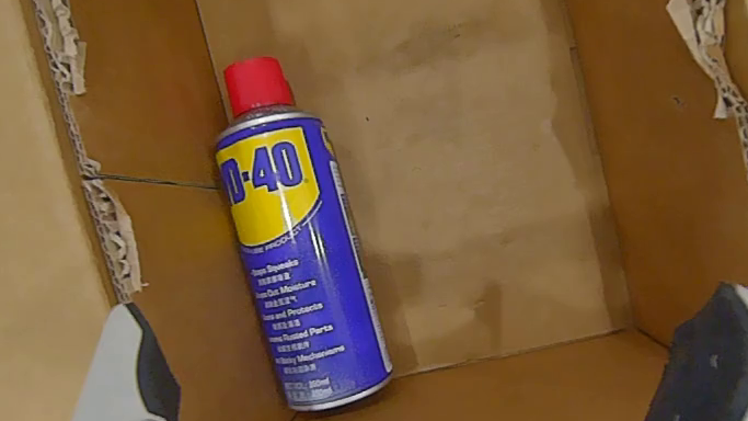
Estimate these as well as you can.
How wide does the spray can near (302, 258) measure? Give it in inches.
The spray can near (302, 258) is roughly 2.4 inches across.
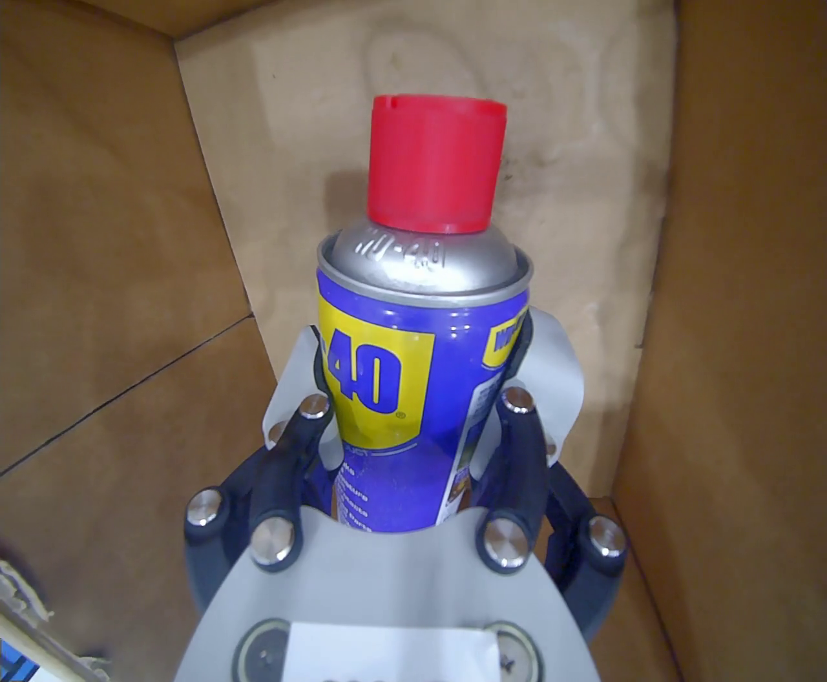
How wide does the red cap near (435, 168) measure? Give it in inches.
The red cap near (435, 168) is roughly 1.3 inches across.
